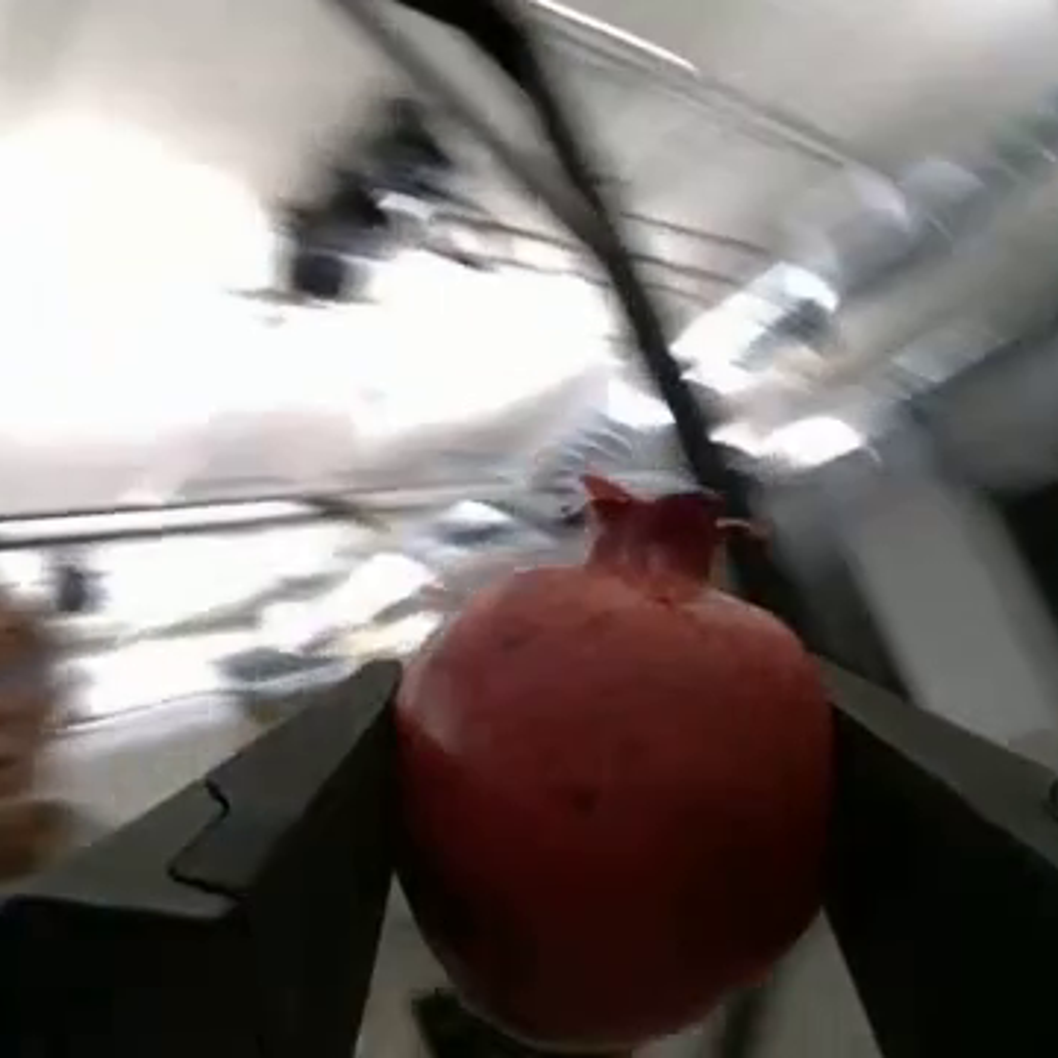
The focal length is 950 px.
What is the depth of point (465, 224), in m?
3.036
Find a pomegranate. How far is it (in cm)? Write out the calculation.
Location: (612, 709)
Opposite edges: (492, 588), (733, 988)
Apparent size = sqrt((733 - 492)^2 + (988 - 588)^2) = 467 px
True size ≈ 4.3 cm
Distance = focal length * true size / apparent size = 950 * 4.3 / 467 = 8.7 cm
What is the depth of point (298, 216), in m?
2.775
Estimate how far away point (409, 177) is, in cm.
279.8
